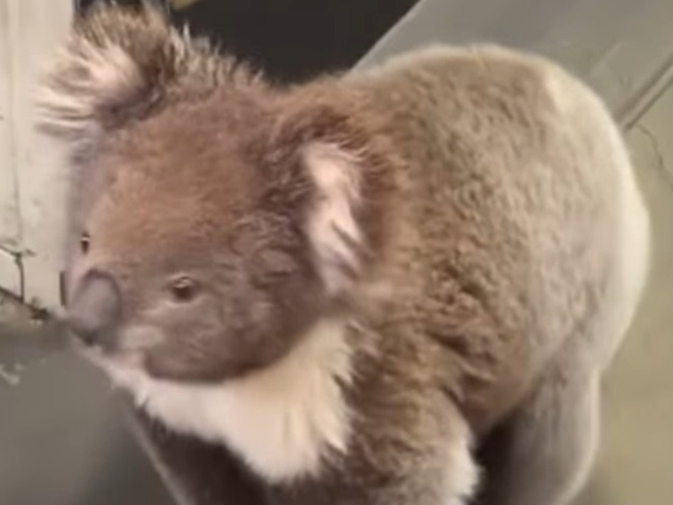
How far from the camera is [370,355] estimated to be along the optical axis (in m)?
1.33

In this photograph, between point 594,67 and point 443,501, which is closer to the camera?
point 443,501

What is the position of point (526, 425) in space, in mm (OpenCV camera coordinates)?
(162, 148, 1570)

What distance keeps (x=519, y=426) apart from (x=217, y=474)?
0.88ft

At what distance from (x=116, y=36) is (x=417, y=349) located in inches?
12.5

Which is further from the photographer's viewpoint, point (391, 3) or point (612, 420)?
point (391, 3)

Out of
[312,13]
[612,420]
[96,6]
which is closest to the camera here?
[96,6]

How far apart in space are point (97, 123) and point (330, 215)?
0.20 meters

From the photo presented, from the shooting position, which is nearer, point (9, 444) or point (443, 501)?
point (443, 501)

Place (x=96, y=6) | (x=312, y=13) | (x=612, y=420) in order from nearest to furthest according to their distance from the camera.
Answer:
(x=96, y=6) < (x=612, y=420) < (x=312, y=13)

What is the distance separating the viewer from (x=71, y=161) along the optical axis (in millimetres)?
1325

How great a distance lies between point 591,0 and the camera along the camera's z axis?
2.26 meters

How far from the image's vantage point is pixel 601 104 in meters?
1.63

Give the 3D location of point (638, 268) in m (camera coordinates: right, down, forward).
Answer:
(0.26, 0.01, 1.60)

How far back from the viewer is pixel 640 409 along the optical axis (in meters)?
1.91

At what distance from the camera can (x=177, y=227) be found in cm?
119

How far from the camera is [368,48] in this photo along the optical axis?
2.30 m

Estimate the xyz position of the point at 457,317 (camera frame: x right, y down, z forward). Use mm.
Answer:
(92, 50, 1396)

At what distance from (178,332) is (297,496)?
9.3 inches

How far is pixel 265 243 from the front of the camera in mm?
1211

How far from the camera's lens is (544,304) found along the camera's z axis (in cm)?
146

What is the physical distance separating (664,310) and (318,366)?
0.77m

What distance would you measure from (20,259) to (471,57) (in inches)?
38.4
